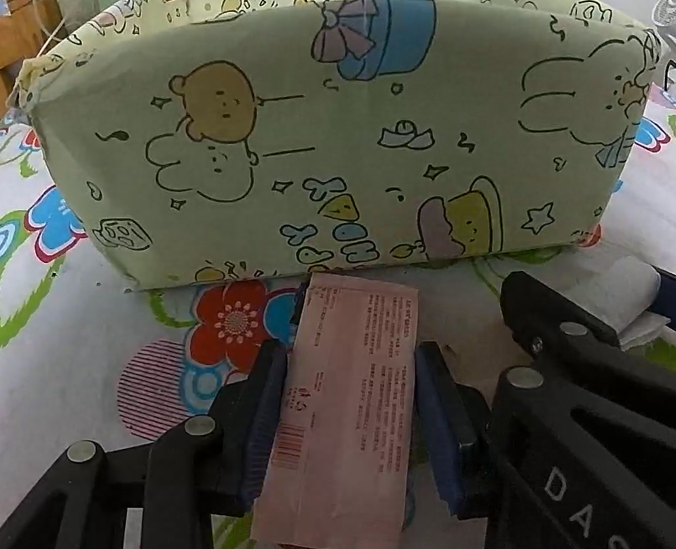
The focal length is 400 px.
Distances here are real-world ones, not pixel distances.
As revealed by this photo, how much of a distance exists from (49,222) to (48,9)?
0.468 meters

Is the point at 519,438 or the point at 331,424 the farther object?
the point at 331,424

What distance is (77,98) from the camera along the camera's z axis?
0.076 m

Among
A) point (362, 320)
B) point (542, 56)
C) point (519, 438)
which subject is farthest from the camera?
point (362, 320)

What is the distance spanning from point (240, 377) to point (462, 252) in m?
0.090

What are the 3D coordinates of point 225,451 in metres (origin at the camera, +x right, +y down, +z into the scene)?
(-0.022, 0.035, 0.072)

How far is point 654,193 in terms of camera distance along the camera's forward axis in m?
0.172

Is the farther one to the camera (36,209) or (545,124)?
(36,209)

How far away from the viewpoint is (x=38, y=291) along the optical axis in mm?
156

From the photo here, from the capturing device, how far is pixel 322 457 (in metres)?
0.097

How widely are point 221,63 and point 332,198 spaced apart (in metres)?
0.053

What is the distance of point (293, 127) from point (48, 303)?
0.472 feet

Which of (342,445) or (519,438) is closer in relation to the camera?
(519,438)

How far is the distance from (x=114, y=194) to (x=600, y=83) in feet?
0.474

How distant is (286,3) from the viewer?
184 mm

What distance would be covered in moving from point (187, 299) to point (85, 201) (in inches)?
2.29

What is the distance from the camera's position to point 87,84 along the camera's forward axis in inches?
2.90

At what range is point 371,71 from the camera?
0.279 ft

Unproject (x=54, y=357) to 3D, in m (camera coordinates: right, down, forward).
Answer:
(-0.117, 0.036, 0.134)

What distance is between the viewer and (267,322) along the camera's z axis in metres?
0.143

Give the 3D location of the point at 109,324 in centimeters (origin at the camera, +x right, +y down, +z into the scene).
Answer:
(-9.2, 2.1, 14.4)

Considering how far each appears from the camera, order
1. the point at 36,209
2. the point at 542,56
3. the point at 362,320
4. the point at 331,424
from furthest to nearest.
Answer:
1. the point at 36,209
2. the point at 362,320
3. the point at 331,424
4. the point at 542,56

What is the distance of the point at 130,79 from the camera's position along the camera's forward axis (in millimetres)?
76
